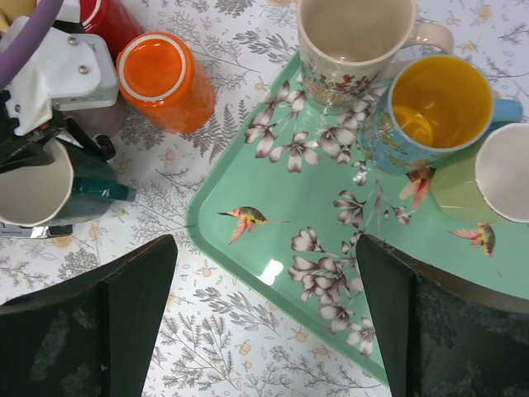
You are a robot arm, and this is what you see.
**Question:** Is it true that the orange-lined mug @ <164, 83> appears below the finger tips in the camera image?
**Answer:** No.

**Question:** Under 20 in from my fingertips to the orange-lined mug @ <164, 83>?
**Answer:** Yes.

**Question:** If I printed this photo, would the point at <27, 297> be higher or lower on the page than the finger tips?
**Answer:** In the photo, the point at <27, 297> appears lower than the finger tips.

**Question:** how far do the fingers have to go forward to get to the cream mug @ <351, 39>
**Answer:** Looks like 10.7 in.

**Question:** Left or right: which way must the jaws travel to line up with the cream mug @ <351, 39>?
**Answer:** It's right for the cream mug @ <351, 39>.

